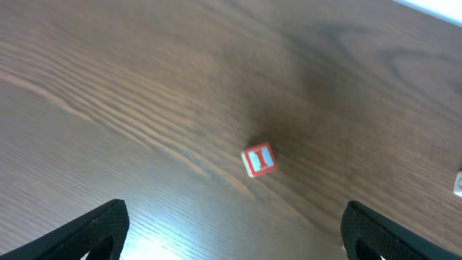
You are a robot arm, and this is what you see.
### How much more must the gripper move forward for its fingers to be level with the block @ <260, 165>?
The block @ <260, 165>: 0.140 meters.

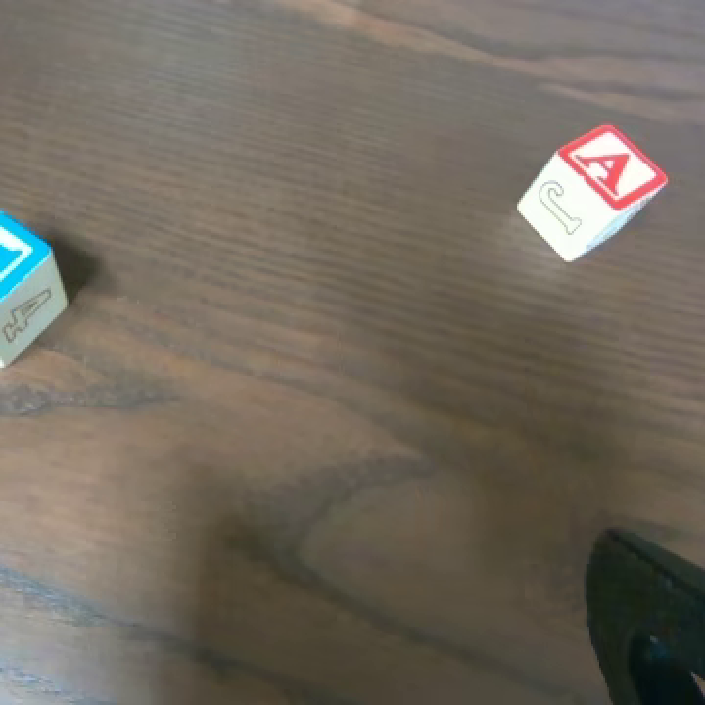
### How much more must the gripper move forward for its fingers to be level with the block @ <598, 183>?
The block @ <598, 183>: 0.141 meters.

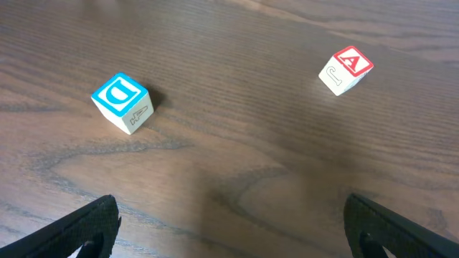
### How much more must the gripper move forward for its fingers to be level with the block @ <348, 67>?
The block @ <348, 67>: 0.141 meters.

